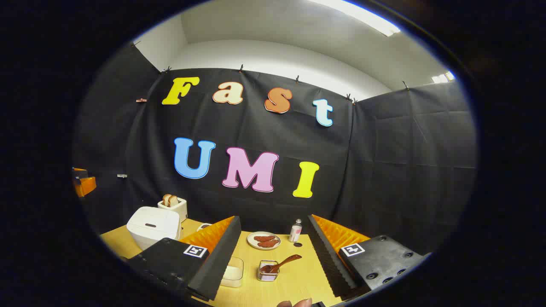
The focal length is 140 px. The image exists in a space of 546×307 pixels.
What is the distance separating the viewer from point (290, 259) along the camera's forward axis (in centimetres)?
35.8

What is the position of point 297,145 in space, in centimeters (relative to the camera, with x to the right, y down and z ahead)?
(18.1, -9.0, 101.1)

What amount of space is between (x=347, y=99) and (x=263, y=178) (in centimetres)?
124.6

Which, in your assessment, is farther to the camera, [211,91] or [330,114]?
[330,114]

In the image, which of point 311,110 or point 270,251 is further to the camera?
point 311,110

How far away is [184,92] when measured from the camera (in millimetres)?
837

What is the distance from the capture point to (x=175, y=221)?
43.7cm

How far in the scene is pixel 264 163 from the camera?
0.956 meters

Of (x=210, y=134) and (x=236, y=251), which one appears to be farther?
(x=210, y=134)

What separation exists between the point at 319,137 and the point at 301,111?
0.933 feet

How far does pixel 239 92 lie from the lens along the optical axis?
961 mm

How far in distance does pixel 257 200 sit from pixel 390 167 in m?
0.986

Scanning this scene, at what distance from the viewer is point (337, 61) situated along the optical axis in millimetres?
1415

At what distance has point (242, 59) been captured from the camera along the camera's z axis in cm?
103.6

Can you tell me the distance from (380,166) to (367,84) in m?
1.718

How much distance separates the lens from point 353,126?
1121mm

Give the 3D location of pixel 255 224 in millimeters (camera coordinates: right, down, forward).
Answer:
(-134, 578, 901)

